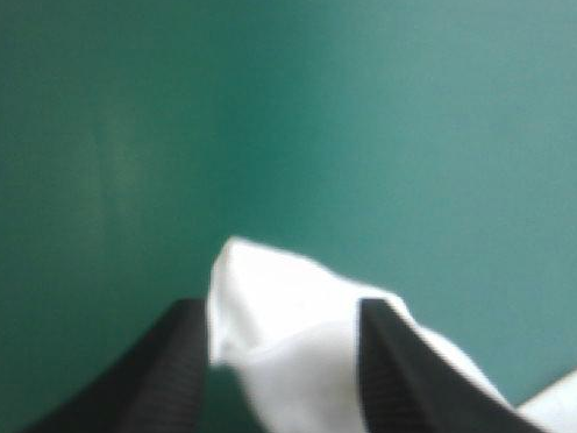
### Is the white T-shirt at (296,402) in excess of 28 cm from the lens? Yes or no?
No.

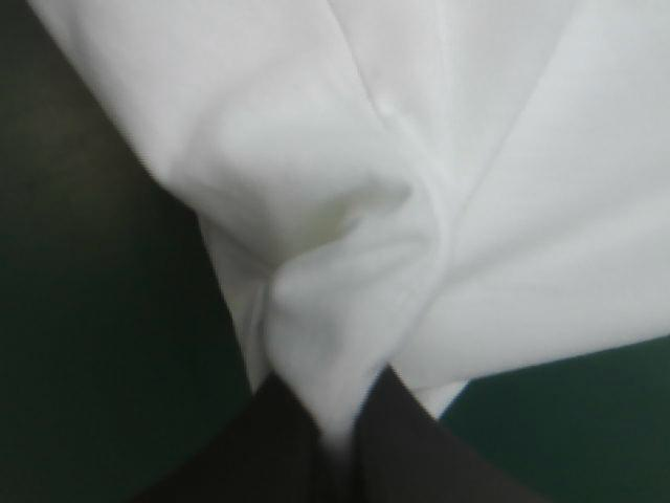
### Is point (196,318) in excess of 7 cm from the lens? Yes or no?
Yes.

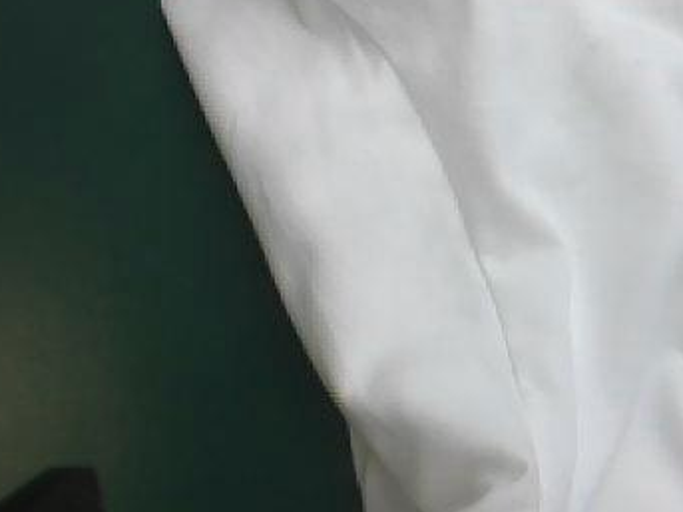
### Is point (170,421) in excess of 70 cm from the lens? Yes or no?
No.

